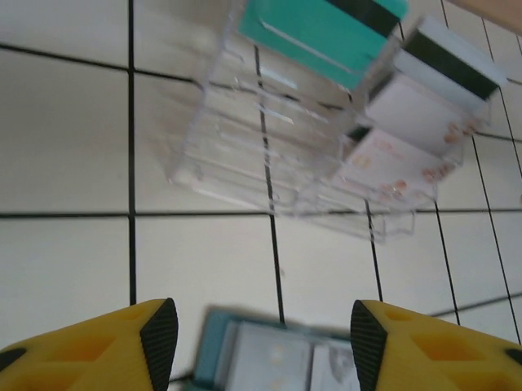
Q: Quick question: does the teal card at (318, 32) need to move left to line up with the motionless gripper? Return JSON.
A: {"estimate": true}
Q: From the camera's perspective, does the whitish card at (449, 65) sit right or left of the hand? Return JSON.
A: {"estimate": "right"}
